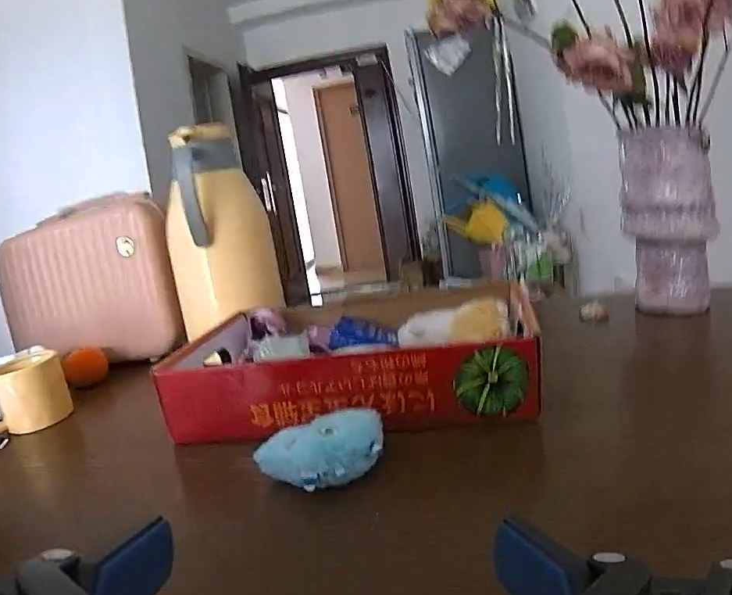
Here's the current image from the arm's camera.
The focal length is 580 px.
extra camera distance point [443, 47] compared to point [37, 282] - 2.22 m.
foreground pick, point [234, 325] vs point [498, 590] - Point [498, 590].
point [520, 448] z distance from camera - 0.39 m.
nearer item, point [437, 356] vs point [246, 42] - Point [437, 356].
true distance point [234, 325] to point [246, 42] - 4.64 m.
